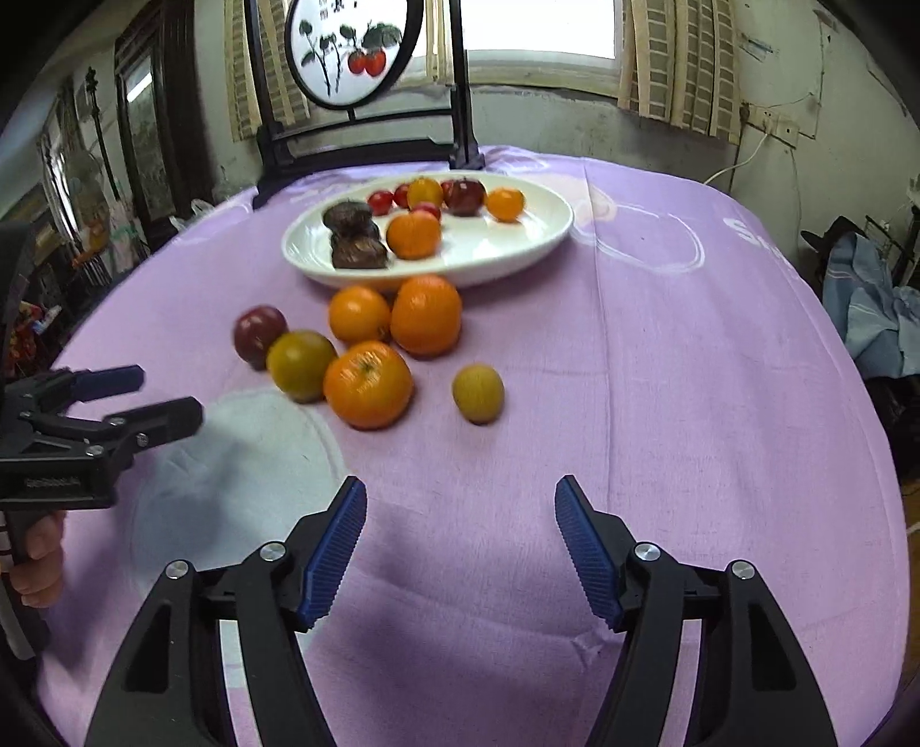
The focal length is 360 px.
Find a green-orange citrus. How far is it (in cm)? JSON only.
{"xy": [301, 365], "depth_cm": 16.9}
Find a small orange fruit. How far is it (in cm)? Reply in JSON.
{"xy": [505, 204], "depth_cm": 28.7}
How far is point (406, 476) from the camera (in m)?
0.156
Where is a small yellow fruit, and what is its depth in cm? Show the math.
Location: (478, 392)
Edges: (466, 366), (493, 422)
Apparent span = √((493 - 466)² + (422 - 366)²) = 62 px
Physical span ≈ 3.0 cm
Depth = focal length × physical span / apparent span = 360 × 3.0 / 62 = 17.4 cm
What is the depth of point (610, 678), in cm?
9.1
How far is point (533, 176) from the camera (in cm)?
39.0
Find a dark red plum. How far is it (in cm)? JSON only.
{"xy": [259, 335], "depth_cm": 18.9}
